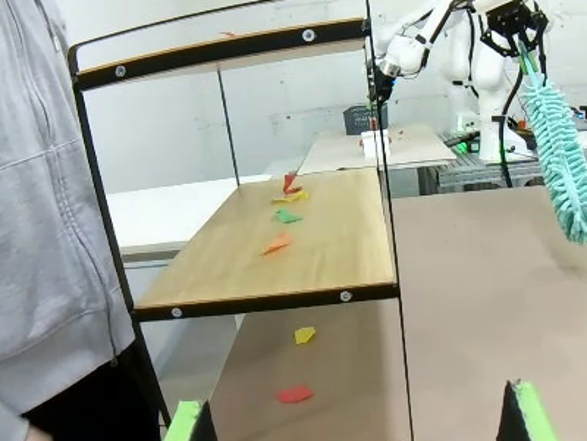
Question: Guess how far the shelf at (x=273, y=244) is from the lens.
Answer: 47.9 cm

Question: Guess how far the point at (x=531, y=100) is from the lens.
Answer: 79.8 cm

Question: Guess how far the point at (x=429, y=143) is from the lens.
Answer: 210.3 cm

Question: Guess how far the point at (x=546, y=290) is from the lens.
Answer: 64.1 cm

